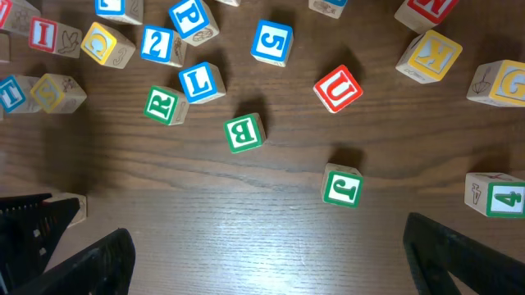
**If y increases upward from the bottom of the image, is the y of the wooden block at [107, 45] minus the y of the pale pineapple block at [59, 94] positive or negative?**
Positive.

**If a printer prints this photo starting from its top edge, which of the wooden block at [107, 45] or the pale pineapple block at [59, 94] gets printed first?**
The wooden block.

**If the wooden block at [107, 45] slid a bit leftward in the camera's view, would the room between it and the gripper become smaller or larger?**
Larger.

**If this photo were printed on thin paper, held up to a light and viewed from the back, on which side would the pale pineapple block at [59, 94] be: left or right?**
Right.

